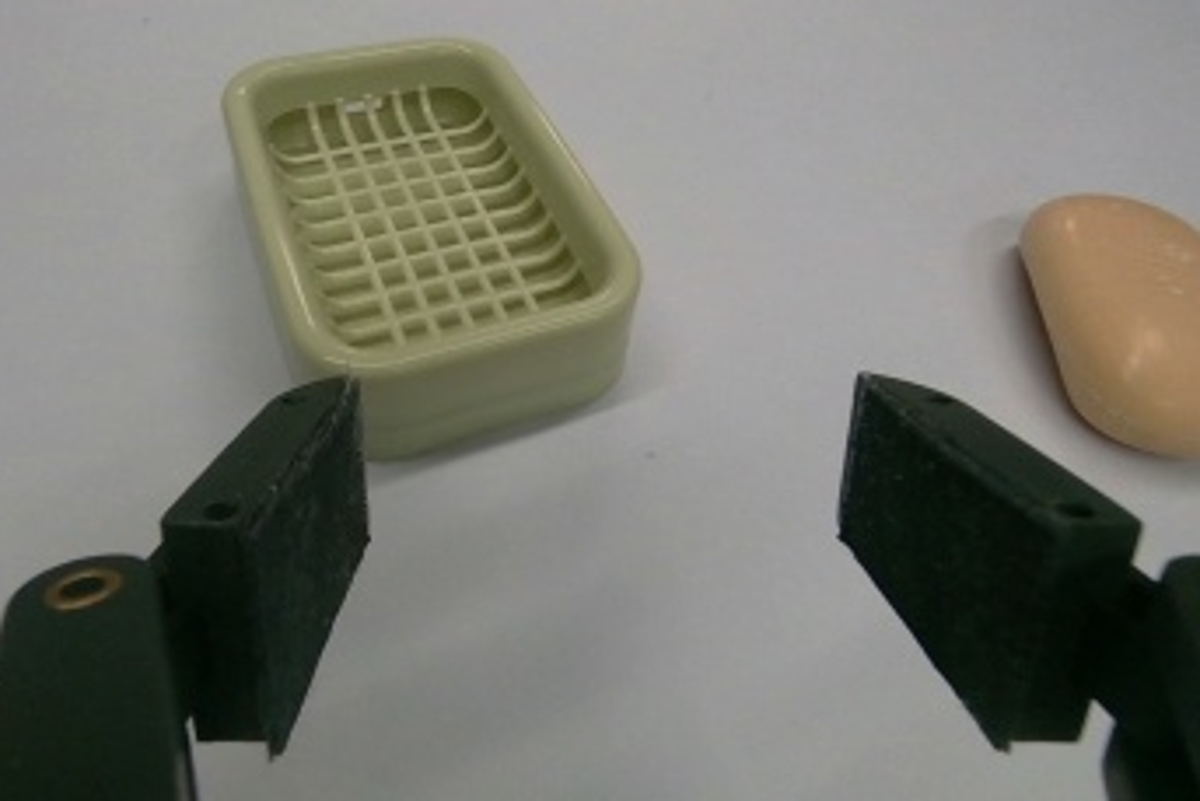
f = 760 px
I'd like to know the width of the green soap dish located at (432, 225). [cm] 9 cm.
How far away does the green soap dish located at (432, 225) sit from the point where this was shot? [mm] 209 mm.
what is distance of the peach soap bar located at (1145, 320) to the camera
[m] 0.20 m.
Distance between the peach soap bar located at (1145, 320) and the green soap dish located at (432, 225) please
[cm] 19 cm.
